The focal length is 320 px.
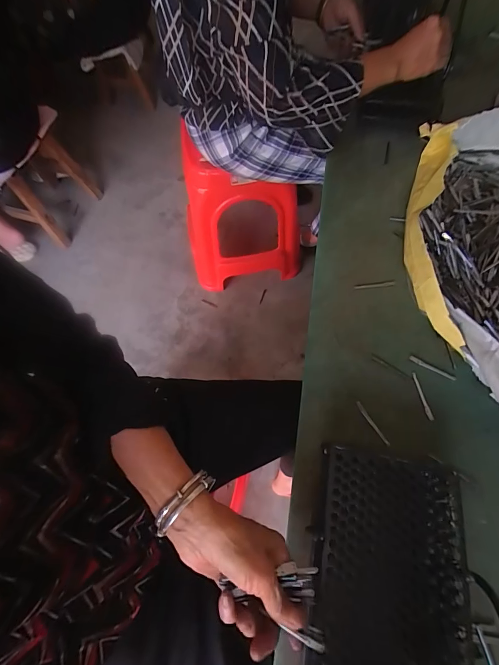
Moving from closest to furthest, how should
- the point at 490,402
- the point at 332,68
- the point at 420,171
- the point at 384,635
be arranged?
the point at 384,635, the point at 490,402, the point at 332,68, the point at 420,171

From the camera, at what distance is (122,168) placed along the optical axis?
161.8 cm

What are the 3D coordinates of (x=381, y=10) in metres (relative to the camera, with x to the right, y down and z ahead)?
(0.257, -0.627, 0.629)

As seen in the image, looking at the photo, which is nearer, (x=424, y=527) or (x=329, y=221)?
(x=424, y=527)

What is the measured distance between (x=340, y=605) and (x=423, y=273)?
43.6cm

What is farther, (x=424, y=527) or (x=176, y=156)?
(x=176, y=156)

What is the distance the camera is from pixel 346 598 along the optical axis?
301 mm

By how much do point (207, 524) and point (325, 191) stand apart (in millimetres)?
572

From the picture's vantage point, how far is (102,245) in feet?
4.651

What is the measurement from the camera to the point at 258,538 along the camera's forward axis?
0.280m

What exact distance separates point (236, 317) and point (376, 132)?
71.0 cm

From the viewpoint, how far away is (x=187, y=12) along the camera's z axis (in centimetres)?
55.1

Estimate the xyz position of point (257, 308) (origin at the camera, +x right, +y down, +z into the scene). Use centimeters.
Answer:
(3.1, -9.1, 120.9)

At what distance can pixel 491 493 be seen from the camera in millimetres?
397

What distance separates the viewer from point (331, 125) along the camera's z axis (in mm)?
616

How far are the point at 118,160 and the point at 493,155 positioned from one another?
1615 millimetres

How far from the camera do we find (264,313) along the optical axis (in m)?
1.185

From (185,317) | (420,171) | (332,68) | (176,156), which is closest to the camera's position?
(332,68)

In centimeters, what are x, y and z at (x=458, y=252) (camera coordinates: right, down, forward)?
(32.4, -12.4, 50.0)

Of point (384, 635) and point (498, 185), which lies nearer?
point (384, 635)

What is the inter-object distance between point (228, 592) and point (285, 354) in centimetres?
85.0

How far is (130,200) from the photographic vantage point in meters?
1.492

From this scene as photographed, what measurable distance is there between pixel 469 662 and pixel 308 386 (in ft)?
0.991
